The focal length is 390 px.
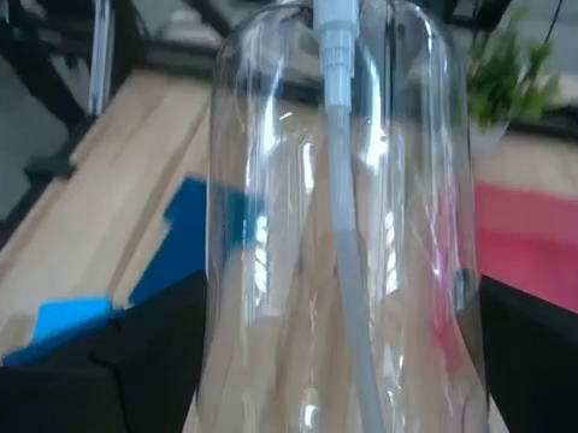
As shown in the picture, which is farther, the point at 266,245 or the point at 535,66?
the point at 535,66

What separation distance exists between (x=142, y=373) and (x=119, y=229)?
427mm

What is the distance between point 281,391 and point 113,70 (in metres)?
0.594

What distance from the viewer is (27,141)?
4.849 feet

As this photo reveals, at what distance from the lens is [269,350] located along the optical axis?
0.308 ft

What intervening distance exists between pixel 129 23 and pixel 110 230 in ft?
1.030

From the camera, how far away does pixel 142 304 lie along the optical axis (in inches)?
3.24

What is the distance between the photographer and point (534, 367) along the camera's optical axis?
0.242 ft

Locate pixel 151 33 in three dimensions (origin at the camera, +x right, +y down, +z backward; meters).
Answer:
(-0.214, -0.285, -0.609)

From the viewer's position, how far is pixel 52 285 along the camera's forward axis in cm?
41.4

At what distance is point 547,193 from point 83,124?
0.646m

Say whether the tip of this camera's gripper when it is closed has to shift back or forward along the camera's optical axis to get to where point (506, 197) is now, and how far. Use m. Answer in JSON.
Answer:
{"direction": "forward", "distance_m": 0.323}

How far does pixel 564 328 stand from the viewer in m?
0.069

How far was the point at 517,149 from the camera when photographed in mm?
571

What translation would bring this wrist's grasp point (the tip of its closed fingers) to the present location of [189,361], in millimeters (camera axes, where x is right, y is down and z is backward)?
(-35, 14, 21)

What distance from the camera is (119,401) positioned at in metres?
0.061

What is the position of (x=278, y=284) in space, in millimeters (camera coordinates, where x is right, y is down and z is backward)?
(-2, 17, -96)

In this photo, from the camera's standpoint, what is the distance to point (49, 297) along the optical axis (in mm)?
406

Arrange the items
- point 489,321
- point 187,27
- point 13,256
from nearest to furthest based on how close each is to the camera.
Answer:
point 489,321 → point 13,256 → point 187,27

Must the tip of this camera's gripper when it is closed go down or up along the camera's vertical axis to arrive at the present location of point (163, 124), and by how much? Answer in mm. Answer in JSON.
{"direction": "up", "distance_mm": 150}

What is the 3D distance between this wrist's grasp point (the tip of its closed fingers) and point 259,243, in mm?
26

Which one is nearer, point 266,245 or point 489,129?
point 266,245

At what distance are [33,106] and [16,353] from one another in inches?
61.81

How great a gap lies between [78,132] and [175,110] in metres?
0.133

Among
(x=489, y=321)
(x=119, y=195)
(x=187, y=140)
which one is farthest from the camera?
(x=187, y=140)

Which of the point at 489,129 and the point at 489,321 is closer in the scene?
the point at 489,321

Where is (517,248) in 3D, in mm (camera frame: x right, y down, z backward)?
(279, 39, -469)
